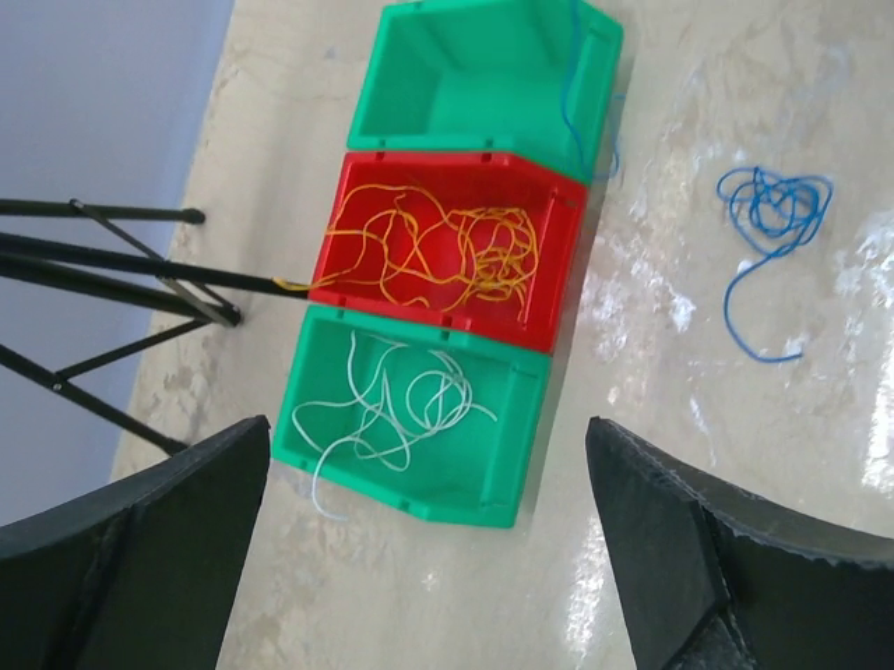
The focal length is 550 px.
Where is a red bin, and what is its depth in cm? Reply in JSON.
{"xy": [470, 182], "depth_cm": 39.1}
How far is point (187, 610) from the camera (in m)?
0.10
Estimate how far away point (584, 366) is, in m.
0.39
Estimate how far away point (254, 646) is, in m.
0.48
